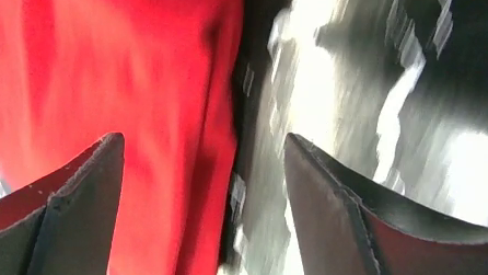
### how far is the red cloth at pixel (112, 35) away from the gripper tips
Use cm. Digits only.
7.9

